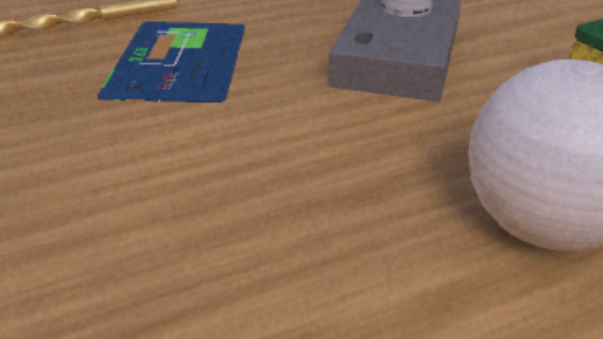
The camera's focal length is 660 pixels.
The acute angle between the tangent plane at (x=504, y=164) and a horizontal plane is 77 deg.
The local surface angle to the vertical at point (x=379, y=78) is 0 deg.
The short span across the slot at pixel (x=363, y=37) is 8 millimetres.
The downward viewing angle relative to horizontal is 34 deg.
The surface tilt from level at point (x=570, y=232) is 73 deg.
